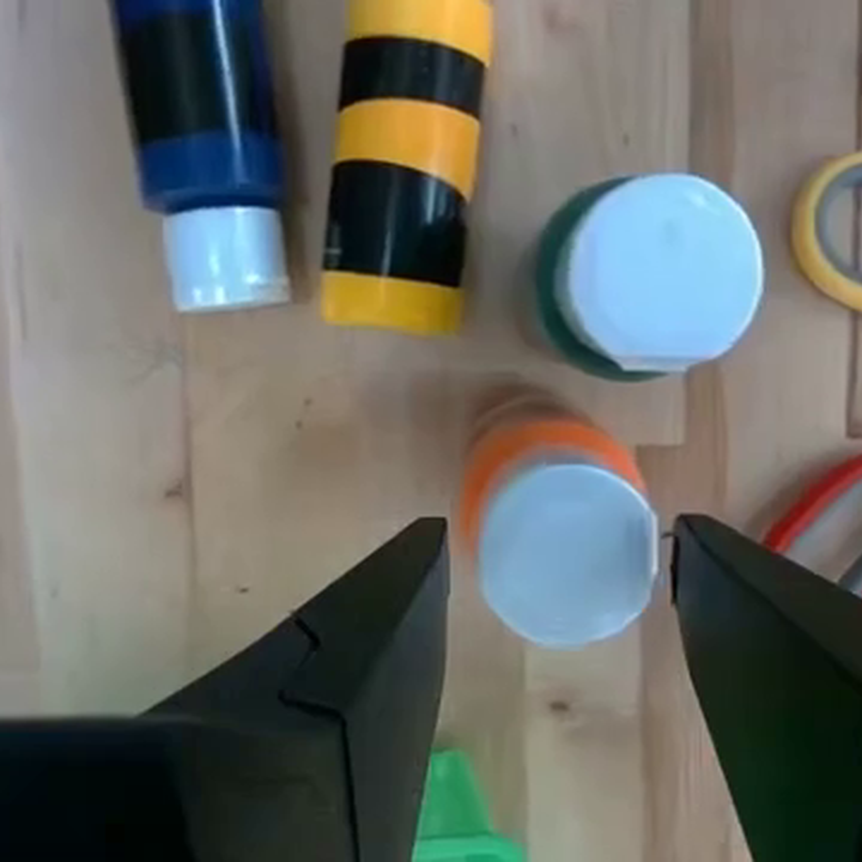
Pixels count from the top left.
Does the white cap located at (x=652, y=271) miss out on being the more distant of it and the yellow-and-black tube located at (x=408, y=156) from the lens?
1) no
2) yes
2) yes
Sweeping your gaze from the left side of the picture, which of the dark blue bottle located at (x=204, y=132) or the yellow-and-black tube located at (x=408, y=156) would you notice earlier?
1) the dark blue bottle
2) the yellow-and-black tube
1) the dark blue bottle
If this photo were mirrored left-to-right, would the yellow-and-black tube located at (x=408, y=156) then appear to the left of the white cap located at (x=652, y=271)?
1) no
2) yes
1) no
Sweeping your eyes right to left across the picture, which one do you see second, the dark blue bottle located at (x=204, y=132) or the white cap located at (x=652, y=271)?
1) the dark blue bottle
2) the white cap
1) the dark blue bottle
